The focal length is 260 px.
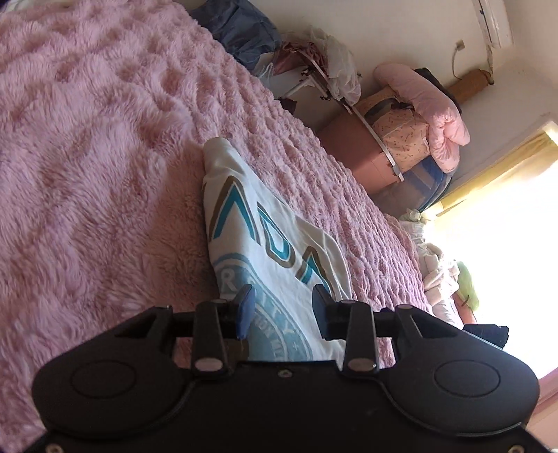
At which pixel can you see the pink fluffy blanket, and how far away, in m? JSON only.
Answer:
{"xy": [105, 146], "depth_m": 0.190}

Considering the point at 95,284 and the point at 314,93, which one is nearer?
the point at 95,284

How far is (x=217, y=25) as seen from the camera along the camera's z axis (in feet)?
3.376

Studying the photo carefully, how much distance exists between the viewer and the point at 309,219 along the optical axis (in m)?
0.516

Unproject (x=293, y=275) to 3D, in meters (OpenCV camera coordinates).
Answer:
(0.009, 0.058, 0.305)

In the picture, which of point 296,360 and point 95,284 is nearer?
point 95,284

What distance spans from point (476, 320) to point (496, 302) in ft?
0.685

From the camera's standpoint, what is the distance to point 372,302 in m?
0.587

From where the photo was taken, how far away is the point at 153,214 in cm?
21.6

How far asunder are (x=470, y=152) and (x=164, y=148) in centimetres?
211.1

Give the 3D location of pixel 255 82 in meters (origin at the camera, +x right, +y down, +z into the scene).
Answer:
(-0.106, -0.498, 0.795)

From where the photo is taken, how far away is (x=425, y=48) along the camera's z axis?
1457 millimetres

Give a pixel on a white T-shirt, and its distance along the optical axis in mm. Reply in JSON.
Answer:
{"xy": [265, 237], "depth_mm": 295}

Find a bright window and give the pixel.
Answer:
(506, 227)

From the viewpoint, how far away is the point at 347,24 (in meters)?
1.305

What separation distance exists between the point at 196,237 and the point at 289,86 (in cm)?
161.7

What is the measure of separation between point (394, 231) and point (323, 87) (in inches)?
40.16

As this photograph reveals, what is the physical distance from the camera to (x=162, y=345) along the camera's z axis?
6.8cm

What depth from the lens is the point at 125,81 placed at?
23.7cm

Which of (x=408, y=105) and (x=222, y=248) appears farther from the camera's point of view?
(x=408, y=105)
